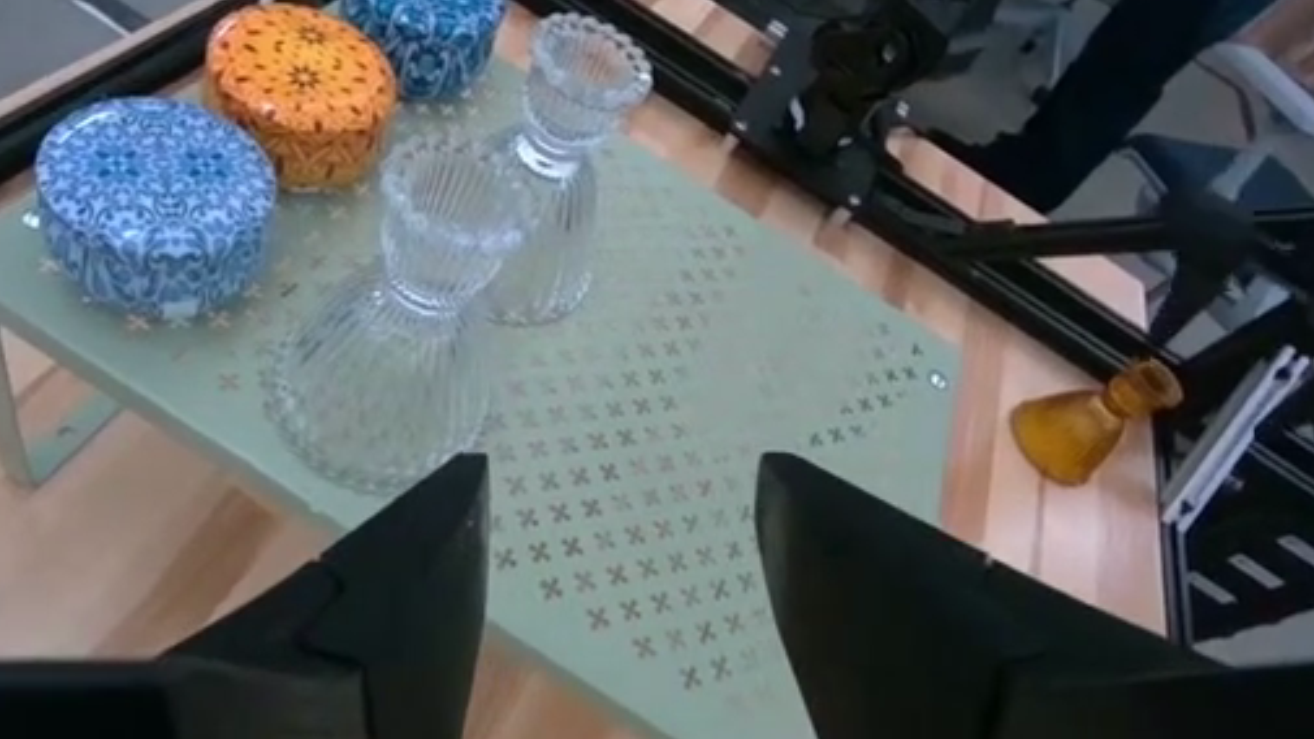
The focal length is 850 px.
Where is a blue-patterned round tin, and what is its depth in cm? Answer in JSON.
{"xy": [157, 175], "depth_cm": 23.2}
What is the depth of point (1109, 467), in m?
0.64
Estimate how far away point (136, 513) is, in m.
0.37
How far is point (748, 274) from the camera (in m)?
0.38
